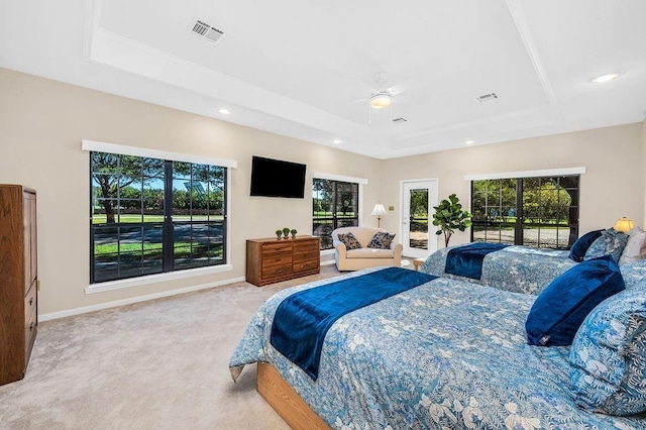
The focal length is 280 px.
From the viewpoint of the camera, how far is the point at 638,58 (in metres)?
2.62

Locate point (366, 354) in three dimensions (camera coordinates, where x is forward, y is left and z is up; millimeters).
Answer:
(1252, -193, -615)

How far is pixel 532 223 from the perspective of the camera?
5.34 metres

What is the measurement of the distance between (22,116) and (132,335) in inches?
101

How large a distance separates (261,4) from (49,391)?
3.24 meters

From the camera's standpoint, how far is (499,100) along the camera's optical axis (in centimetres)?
409

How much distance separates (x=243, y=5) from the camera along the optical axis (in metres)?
2.30

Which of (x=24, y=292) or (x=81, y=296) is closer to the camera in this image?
(x=24, y=292)

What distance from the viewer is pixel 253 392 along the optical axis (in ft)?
6.47

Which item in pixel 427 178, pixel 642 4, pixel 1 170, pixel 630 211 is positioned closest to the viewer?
pixel 642 4

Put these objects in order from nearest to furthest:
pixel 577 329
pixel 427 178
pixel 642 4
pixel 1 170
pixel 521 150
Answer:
pixel 577 329 → pixel 642 4 → pixel 1 170 → pixel 521 150 → pixel 427 178

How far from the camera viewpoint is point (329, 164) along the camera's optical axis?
20.2ft

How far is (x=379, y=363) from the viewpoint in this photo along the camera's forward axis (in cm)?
120

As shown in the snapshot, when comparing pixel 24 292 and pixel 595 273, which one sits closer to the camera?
pixel 595 273

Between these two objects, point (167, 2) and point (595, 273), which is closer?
point (595, 273)

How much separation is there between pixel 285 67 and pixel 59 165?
9.05ft

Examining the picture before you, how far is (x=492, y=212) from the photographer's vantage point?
579 cm

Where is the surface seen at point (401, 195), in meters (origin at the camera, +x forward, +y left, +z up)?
(7.14, -1.96, 0.49)

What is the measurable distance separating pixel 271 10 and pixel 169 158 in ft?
8.18

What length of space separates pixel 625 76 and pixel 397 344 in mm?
3866

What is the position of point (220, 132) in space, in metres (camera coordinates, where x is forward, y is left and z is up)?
(4.45, 1.60, 1.28)

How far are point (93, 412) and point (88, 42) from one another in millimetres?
2892

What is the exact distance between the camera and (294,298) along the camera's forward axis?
5.97 ft
